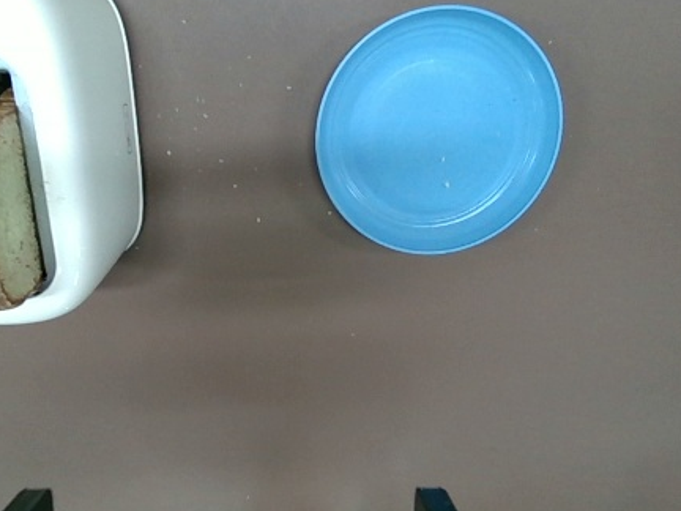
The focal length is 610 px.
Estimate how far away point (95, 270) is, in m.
0.406
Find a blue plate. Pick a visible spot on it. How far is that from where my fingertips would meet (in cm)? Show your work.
Where the fingertips would meet: pixel (236, 501), depth ≈ 16.4 cm
Blue plate: pixel (439, 133), depth ≈ 50.9 cm
Forward = object depth − fingertip depth = 50.9 − 16.4 = 34.5 cm
Right of the fingertips ≈ 14.7 cm
Down from the fingertips ≈ -17.6 cm
Total distance = √(forward² + right² + down²) = √(34.5² + 14.7² + (-17.6)²) = 41.4 cm
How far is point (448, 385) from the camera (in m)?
0.603
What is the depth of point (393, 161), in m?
0.517
